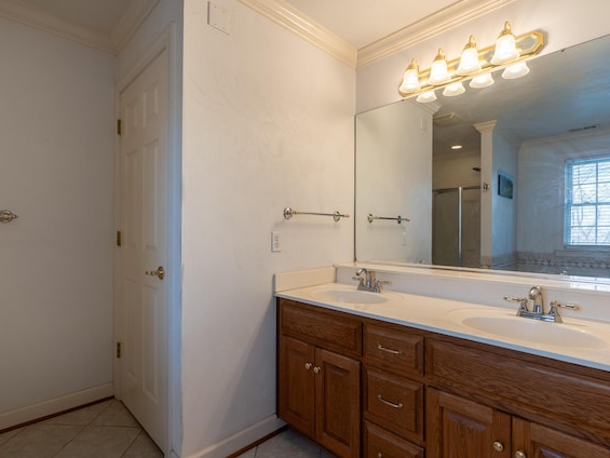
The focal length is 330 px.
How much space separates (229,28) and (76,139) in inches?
48.1

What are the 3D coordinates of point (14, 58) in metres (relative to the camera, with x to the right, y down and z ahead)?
(-1.64, -0.96, 1.80)

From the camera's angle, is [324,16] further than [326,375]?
Yes

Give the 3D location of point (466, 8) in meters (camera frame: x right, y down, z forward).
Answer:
(0.85, -1.16, 1.79)

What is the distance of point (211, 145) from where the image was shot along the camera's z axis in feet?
5.03

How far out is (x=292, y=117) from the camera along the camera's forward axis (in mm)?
1901

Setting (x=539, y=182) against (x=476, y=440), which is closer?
(x=476, y=440)

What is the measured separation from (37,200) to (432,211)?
2.35 metres

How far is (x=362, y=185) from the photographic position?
233cm

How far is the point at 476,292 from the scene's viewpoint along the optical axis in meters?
1.62

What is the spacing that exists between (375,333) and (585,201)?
110cm

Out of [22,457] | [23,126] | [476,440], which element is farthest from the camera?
[23,126]

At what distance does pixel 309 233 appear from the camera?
2.01 metres

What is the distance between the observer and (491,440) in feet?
3.56

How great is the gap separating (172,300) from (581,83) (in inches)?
82.6

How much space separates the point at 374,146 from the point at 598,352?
164 centimetres

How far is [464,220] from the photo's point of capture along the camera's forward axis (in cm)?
192

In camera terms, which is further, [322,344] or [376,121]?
[376,121]

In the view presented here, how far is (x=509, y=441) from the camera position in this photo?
1050 mm

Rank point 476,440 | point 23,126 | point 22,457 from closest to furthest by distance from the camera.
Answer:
1. point 476,440
2. point 22,457
3. point 23,126

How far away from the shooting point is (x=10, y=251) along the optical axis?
1790mm

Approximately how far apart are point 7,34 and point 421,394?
274cm

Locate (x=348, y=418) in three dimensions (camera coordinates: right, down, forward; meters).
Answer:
(0.19, 0.84, 1.48)
